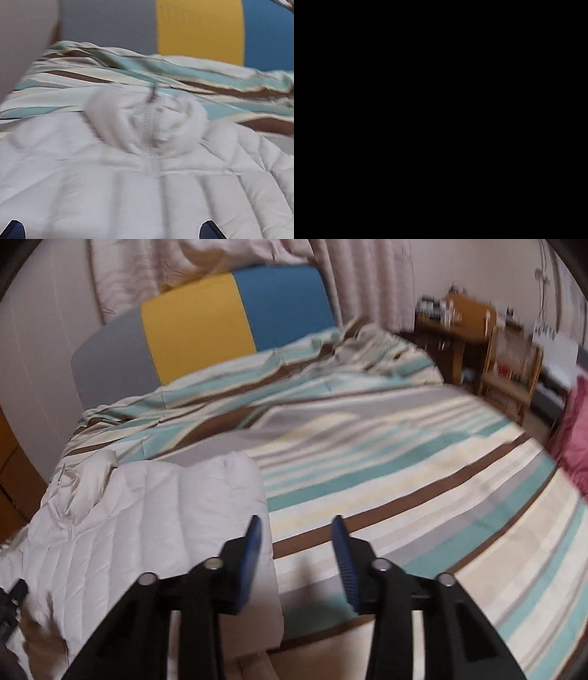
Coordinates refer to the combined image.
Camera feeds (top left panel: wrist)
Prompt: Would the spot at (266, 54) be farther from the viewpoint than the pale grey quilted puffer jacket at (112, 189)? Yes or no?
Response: yes

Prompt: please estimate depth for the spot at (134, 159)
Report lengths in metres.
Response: 0.239 m

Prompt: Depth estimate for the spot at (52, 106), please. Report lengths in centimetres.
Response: 40.5 cm

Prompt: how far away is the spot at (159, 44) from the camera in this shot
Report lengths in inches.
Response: 31.5 in

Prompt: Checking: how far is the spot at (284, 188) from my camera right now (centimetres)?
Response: 22.1 cm

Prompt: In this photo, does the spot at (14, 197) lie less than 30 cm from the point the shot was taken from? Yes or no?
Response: yes

